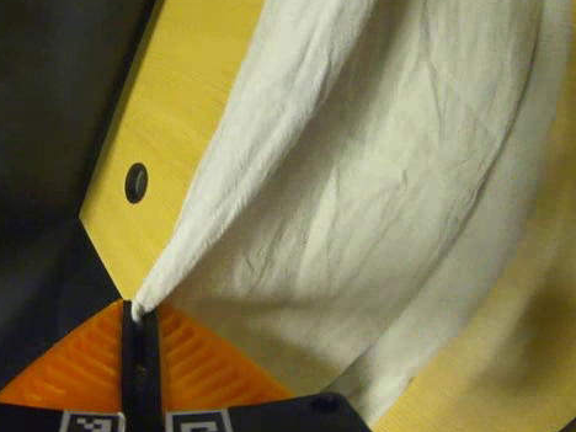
Operator: Please verify whether the lens is less than 0.3m from the surface at (x=44, y=299).
Robot: no
Operator: Seen from the camera, which is farther off, the surface at (x=134, y=396) or the surface at (x=158, y=117)?
Robot: the surface at (x=158, y=117)
Operator: Is it more than 0.09m from the camera to the surface at (x=318, y=330)?
Robot: yes
Operator: What is the Euclidean distance between the surface at (x=24, y=288) and the surface at (x=134, y=396)? In m, please.
Robot: 0.587m
Operator: Say the depth of the surface at (x=233, y=198). In m, please.
Robot: 0.121m
Operator: Where along the depth axis is the surface at (x=24, y=288), counting from the camera? In m, please.
Robot: 0.526m
Operator: is the surface at (x=259, y=331) further away than 0.07m from cam
Robot: yes
